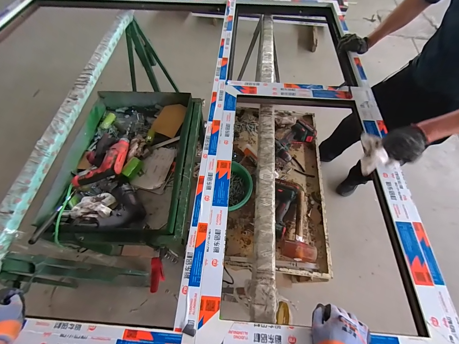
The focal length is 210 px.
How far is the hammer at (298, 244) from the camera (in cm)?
83.4
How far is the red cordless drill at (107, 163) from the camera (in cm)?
85.9
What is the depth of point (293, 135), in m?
0.99
